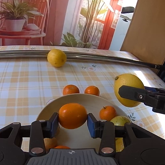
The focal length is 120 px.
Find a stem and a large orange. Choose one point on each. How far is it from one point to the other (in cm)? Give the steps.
Stem: pixel (104, 107), depth ≈ 23.3 cm
Large orange: pixel (73, 116), depth ≈ 13.0 cm
Difference across the image ≈ 6.5 cm
Depth difference = 23.3 - 13.0 = 10.3 cm
Straight-line distance = sqrt(difference across the image^2 + depth difference^2) = sqrt(6.5^2 + 10.3^2) = 12.2 cm
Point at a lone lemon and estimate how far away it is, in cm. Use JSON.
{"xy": [57, 58], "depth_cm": 33.7}
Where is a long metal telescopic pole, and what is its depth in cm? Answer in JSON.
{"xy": [18, 54], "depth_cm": 35.8}
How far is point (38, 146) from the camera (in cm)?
6.3
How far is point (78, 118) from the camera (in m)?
0.131
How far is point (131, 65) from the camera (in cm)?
51.4
